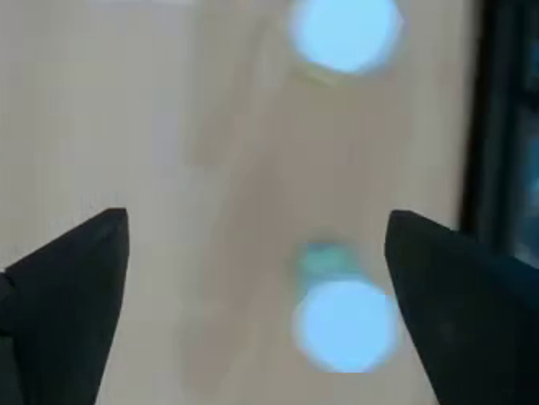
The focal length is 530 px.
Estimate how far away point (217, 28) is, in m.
0.208
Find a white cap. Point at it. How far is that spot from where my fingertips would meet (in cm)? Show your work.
Where the fingertips would meet: at (257, 242), depth ≈ 11.0 cm
White cap: at (345, 316), depth ≈ 14.3 cm
Forward = object depth - fingertip depth = 14.3 - 11.0 = 3.3 cm
Right of the fingertips ≈ 2.7 cm
Down from the fingertips ≈ 2.6 cm
Straight-line distance = √(forward² + right² + down²) = √(3.3² + 2.7² + 2.6²) = 5.0 cm
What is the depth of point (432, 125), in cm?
19.9
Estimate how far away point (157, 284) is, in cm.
21.4
